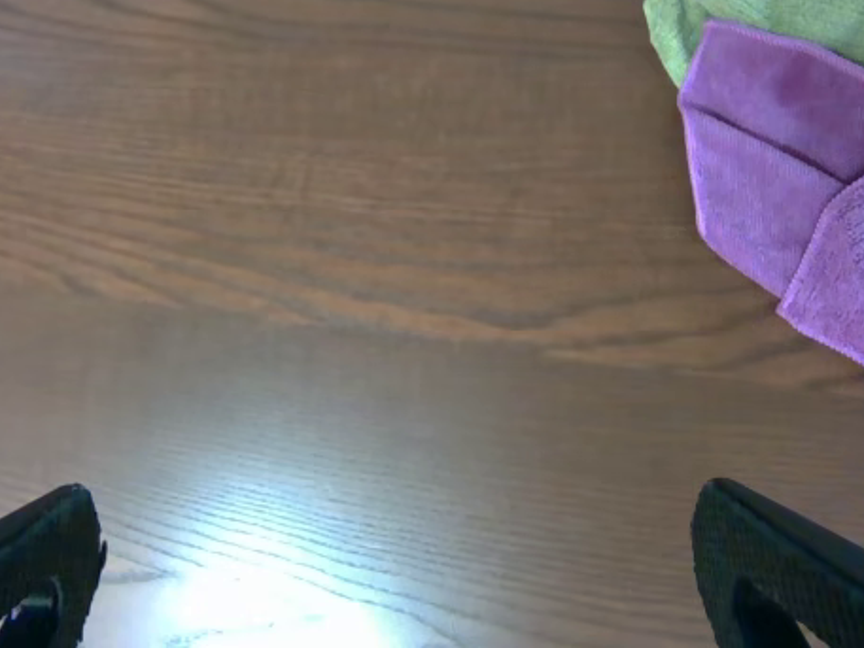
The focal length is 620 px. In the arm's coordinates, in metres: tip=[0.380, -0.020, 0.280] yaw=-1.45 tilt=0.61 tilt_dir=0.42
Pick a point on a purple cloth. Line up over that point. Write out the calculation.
Purple cloth: pixel (840, 153)
Going straight down, the gripper lands at: (481, 431)
Gap right in the picture ~ 0.198 m
Gap up in the picture ~ 0.152 m
Picture right, in the arm's axes = (cos(yaw), sin(yaw)) = (cos(-1.45), sin(-1.45)) = (0.121, -0.993)
Picture up, in the arm's axes = (-sin(yaw), cos(yaw)) = (0.993, 0.121)
Move = gap right * picture right + gap up * picture up = 0.198 * (0.121, -0.993) + 0.152 * (0.993, 0.121) = (0.175, -0.178) m
New position = tip + move = (0.380, -0.020) + (0.175, -0.178) = (0.555, -0.198) m
Length of the move = sqrt(0.175**2 + (-0.178)**2) = 0.250 m
Lined up already (within 0.02 m)? 0.250 >= 0.02, so no
